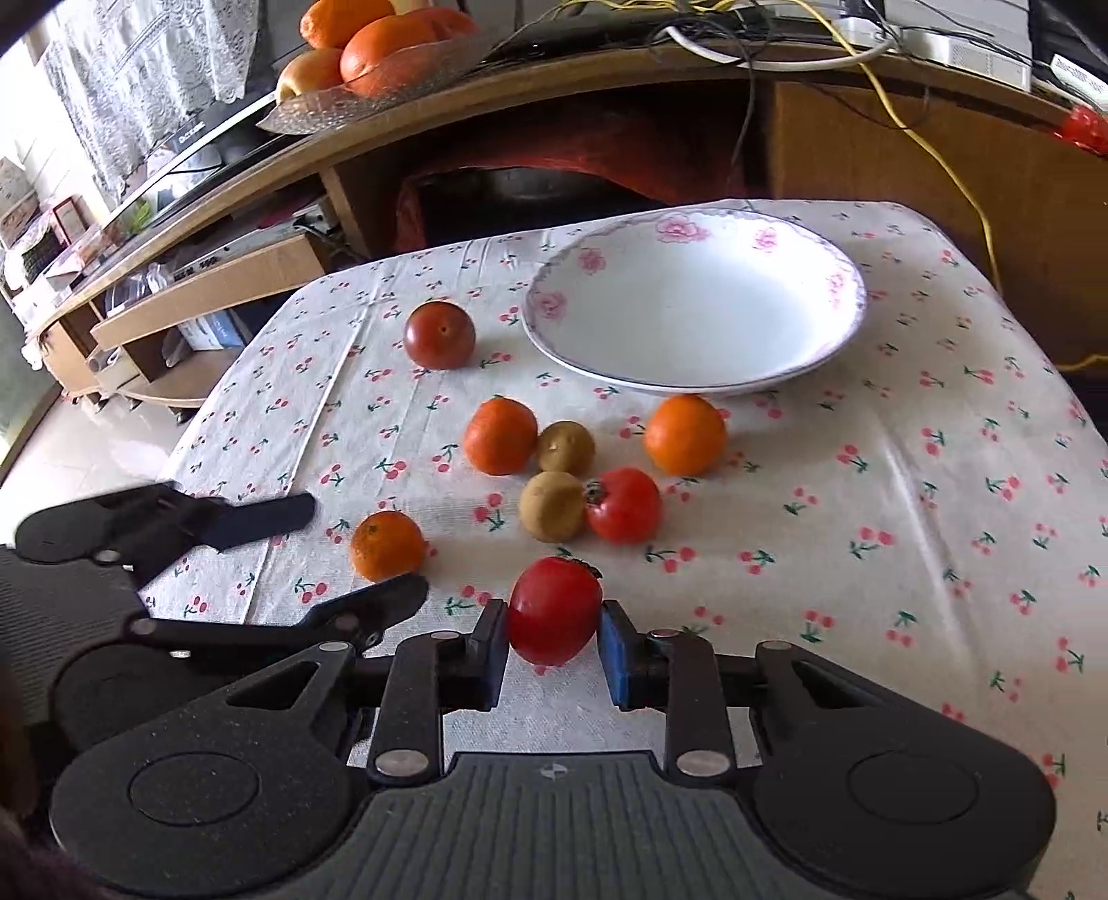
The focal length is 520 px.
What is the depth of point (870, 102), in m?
0.239
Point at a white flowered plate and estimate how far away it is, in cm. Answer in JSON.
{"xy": [796, 240], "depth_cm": 25.5}
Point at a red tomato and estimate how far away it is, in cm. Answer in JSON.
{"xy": [554, 609], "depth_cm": 13.5}
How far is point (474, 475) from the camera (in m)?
0.234
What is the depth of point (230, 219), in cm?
53.4
